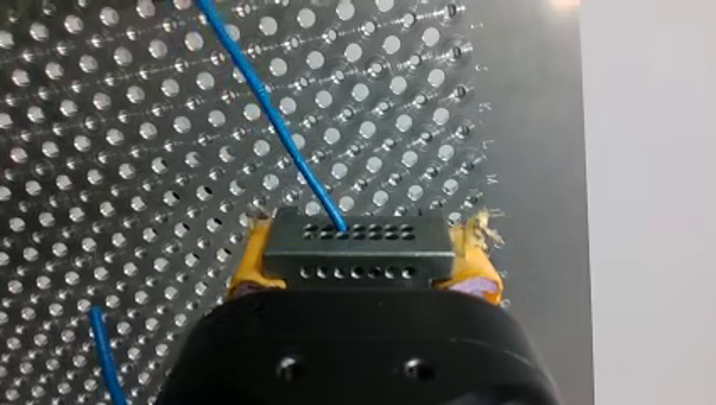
Q: hey which is further back, the black connector at x=355, y=248 or the perforated table at x=102, y=169
A: the perforated table
Q: When you look at this photo, can you tell me which of the two, the point at x=370, y=343 or the point at x=455, y=274, is positioned farther away from the camera that took it?
A: the point at x=455, y=274
Q: Distance, the black connector at x=355, y=248 to the point at x=586, y=297?
A: 27.4 centimeters
Q: depth check: the point at x=586, y=297 beyond the point at x=360, y=71?
A: yep
Q: Work out how far the point at x=374, y=387 is from the camera's viewpoint.
A: 7.0 centimeters
Q: What distance is the point at x=495, y=113 from the camera at?
A: 29.6 centimeters
Q: What's the camera's distance to the point at x=83, y=351?
A: 34.5 centimeters
